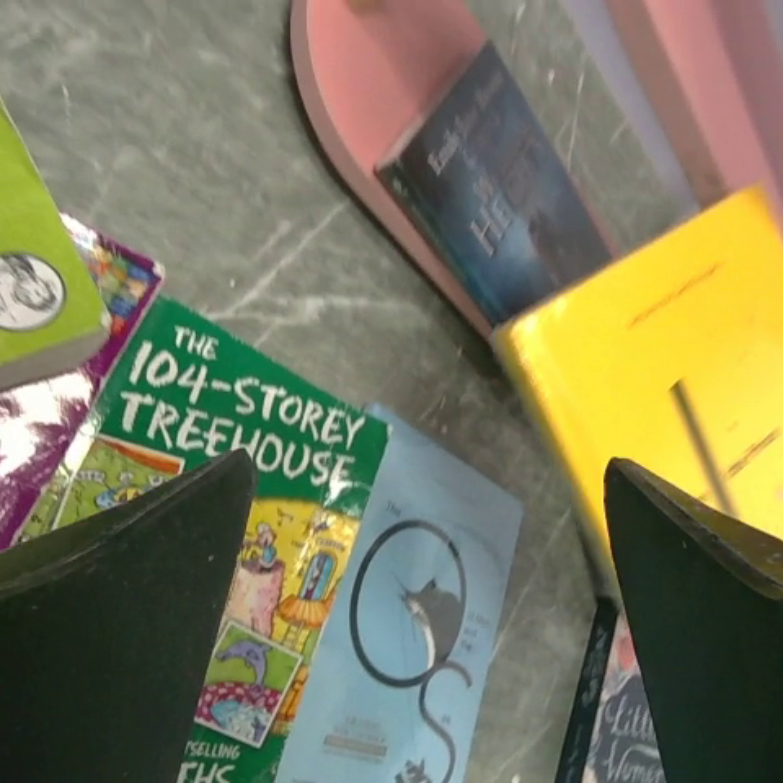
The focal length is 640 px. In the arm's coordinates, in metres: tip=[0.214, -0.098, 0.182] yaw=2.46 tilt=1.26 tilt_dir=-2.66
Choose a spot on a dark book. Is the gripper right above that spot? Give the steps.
Dark book: at (477, 175)
Going straight down, the gripper lands at: (107, 485)
Gap right in the picture ≈ 0.170 m
Gap up in the picture ≈ 0.192 m
Picture right, in the arm's axes = (cos(yaw), sin(yaw)) = (cos(2.46), sin(2.46)) = (-0.777, 0.630)
Picture up, in the arm's axes = (-sin(yaw), cos(yaw)) = (-0.630, -0.777)
Move = gap right · picture right + gap up · picture up = 0.170 · (-0.777, 0.630) + 0.192 · (-0.630, -0.777) = (-0.253, -0.042) m
Target = tip + move = (0.214, -0.098) + (-0.253, -0.042) = (-0.039, -0.140) m
Distance to move = √((-0.253)² + (-0.042)²) = 0.256 m
Lined up (within 0.02 m)? 0.256 ≥ 0.02, so no
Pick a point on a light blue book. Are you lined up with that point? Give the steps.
Light blue book: at (400, 664)
Going straight down, the gripper lands at: (107, 485)
Gap right in the picture ≈ 0.156 m
Gap up in the picture ≈ -0.091 m
Picture right, in the arm's axes = (cos(yaw), sin(yaw)) = (cos(2.46), sin(2.46)) = (-0.777, 0.630)
Picture up, in the arm's axes = (-sin(yaw), cos(yaw)) = (-0.630, -0.777)
Move = gap right · picture right + gap up · picture up = 0.156 · (-0.777, 0.630) + (-0.091) · (-0.630, -0.777) = (-0.064, 0.169) m
Target = tip + move = (0.214, -0.098) + (-0.064, 0.169) = (0.150, 0.071) m
Distance to move = √((-0.064)² + 0.169²) = 0.181 m
Lined up (within 0.02 m)? 0.181 ≥ 0.02, so no
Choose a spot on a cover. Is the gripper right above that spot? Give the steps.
Cover: at (679, 362)
Going straight down, the gripper lands at: (107, 485)
Gap right in the picture ≈ 0.137 m
Gap up in the picture ≈ 0.050 m
Picture right, in the arm's axes = (cos(yaw), sin(yaw)) = (cos(2.46), sin(2.46)) = (-0.777, 0.630)
Picture up, in the arm's axes = (-sin(yaw), cos(yaw)) = (-0.630, -0.777)
Move = gap right · picture right + gap up · picture up = 0.137 · (-0.777, 0.630) + 0.050 · (-0.630, -0.777) = (-0.138, 0.047) m
Target = tip + move = (0.214, -0.098) + (-0.138, 0.047) = (0.076, -0.051) m
Distance to move = √((-0.138)² + 0.047²) = 0.146 m
Lined up (within 0.02 m)? 0.146 ≥ 0.02, so no
